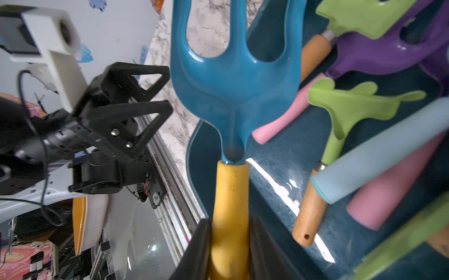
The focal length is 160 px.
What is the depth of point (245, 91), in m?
0.090
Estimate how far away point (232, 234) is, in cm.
7.7
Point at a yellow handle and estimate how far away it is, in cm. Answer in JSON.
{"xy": [229, 239], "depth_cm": 7.6}
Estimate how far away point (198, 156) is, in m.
0.233
